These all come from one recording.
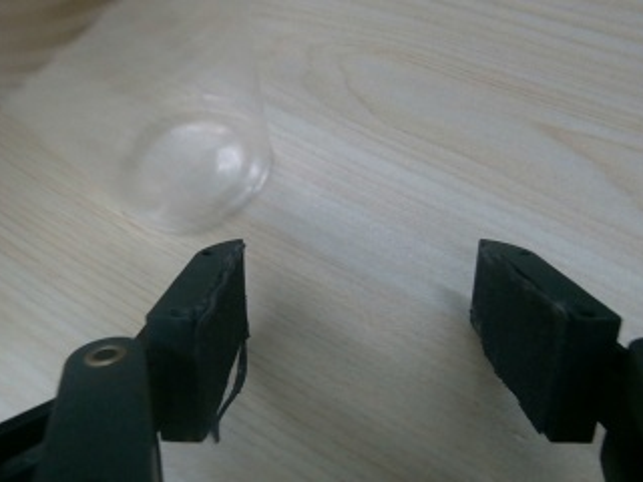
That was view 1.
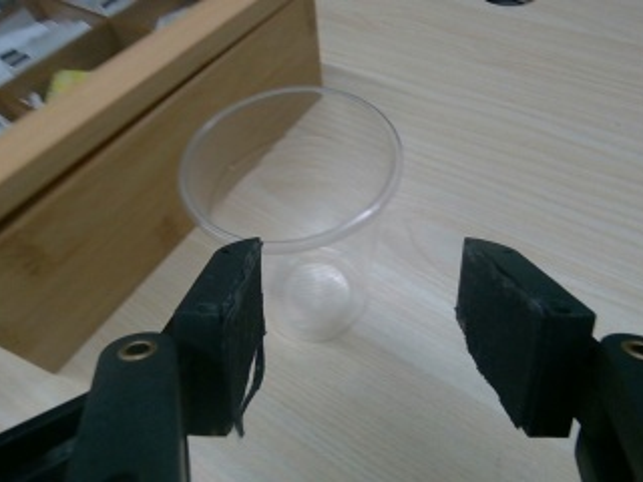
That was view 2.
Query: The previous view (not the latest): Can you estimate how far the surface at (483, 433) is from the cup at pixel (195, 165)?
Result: 10.5 cm
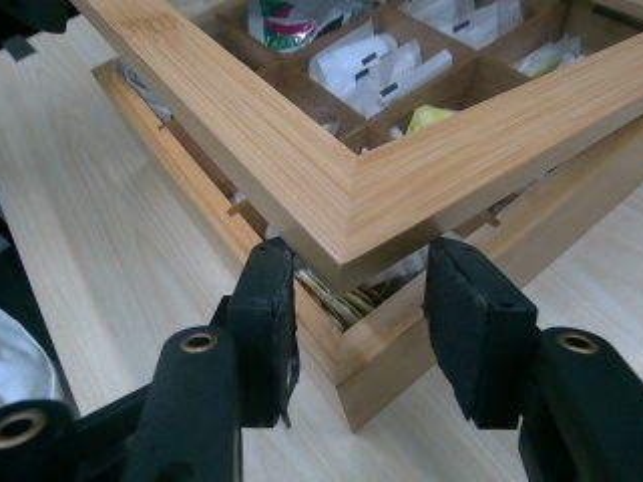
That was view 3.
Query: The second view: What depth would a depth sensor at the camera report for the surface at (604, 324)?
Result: 19.4 cm
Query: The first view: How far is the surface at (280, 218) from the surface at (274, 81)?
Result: 5.5 cm
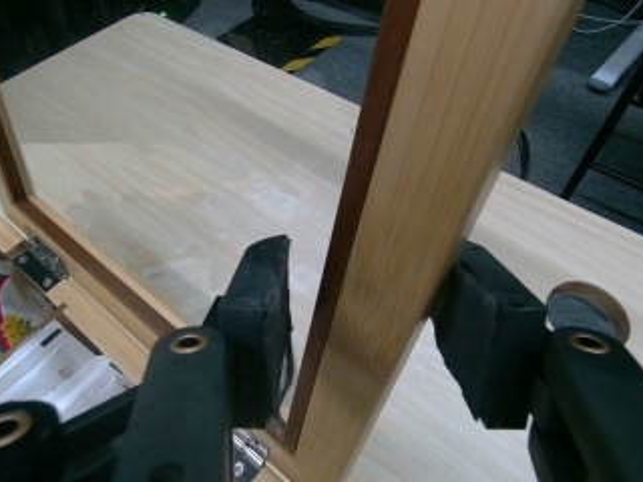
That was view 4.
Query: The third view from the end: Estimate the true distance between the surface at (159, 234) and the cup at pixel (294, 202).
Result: 7.5 cm
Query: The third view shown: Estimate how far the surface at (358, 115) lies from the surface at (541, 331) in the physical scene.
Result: 14.4 cm
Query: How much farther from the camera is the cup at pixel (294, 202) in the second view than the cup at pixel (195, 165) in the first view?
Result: 12.0 cm
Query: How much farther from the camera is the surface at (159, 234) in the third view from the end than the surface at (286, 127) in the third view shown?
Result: 10.1 cm
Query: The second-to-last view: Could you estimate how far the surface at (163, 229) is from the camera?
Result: 27.1 cm
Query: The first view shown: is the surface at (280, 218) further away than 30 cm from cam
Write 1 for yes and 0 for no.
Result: 0
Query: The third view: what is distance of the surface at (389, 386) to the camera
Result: 17.2 cm
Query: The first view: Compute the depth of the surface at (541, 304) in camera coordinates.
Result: 6.8 cm
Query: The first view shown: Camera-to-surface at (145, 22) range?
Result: 17.1 cm
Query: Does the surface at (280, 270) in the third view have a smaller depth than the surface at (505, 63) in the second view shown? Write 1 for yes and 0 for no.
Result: 1
